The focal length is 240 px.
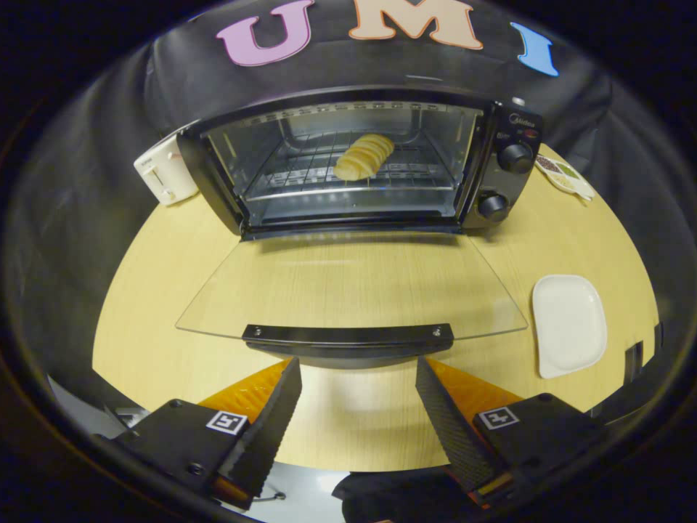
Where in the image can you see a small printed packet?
(563,174)

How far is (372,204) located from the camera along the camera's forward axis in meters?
0.277

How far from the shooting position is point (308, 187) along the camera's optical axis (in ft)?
0.938

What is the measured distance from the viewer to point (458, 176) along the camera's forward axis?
22.1 cm

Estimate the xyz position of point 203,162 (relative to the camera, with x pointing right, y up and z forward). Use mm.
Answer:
(-137, 108, 174)

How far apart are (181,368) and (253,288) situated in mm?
148

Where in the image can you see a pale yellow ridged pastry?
[364,155]

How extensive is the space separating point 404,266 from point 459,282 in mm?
66

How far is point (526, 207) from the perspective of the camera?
12.68 inches

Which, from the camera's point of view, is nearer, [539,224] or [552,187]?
[539,224]

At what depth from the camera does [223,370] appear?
0.196 meters

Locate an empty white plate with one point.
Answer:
[568, 325]

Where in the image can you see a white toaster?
(166, 171)

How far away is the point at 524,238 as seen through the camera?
280 millimetres

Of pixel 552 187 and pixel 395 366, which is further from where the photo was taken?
pixel 552 187

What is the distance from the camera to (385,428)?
0.500ft

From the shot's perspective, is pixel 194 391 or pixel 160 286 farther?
pixel 160 286

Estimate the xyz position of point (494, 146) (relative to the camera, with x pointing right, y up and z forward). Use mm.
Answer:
(127, 121, 159)

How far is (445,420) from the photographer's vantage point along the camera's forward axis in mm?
76

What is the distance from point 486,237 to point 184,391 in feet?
1.444

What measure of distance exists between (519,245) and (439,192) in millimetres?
149
